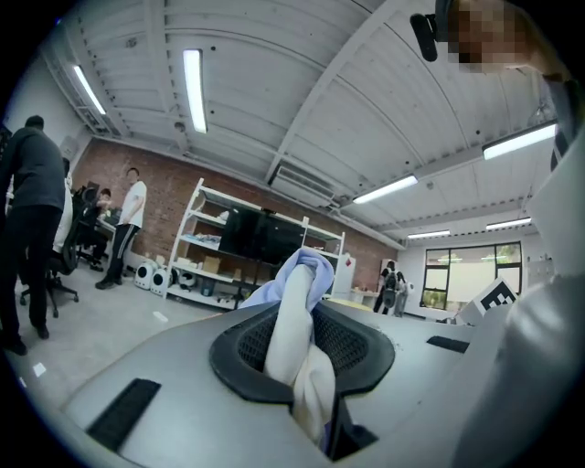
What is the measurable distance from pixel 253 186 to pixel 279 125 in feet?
4.853

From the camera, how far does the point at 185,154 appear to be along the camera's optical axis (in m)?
2.242

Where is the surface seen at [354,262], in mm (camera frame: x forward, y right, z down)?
(3090, 1344, 695)

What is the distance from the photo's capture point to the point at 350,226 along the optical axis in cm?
388.0

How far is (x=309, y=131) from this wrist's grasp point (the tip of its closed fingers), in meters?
2.198

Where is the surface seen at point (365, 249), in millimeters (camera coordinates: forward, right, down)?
(4123, 2158, 500)

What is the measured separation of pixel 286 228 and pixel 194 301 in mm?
1970

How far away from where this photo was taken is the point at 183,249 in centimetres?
209.2

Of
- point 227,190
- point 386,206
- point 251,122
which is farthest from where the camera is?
point 386,206

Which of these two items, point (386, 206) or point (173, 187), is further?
point (386, 206)

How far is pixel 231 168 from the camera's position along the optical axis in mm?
2637

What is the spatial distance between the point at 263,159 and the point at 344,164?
152.4 centimetres

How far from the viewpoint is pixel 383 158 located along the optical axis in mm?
1780

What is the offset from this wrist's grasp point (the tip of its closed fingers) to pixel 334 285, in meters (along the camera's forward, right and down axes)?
(2.628, 0.763, 1.041)

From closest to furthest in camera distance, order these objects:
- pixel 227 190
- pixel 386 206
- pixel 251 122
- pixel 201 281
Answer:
pixel 251 122
pixel 201 281
pixel 227 190
pixel 386 206

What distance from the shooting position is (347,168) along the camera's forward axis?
2243mm

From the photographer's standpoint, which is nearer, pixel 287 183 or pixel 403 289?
pixel 287 183

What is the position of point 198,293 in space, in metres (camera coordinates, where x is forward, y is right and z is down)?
(1.843, -1.574, 0.972)

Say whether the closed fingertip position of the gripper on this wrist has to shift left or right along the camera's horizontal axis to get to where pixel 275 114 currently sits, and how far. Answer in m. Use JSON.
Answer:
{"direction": "left", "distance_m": 0.298}

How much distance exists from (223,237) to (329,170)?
7.018 ft

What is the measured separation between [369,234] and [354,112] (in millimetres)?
3675

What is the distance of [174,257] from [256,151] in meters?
2.251

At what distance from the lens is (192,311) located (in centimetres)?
154.9

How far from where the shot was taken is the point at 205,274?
5.827 feet

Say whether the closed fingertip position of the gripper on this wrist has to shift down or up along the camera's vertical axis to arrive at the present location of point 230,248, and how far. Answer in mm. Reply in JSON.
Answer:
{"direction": "down", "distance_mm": 160}

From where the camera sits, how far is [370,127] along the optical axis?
1.378 meters

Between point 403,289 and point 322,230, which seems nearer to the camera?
point 322,230
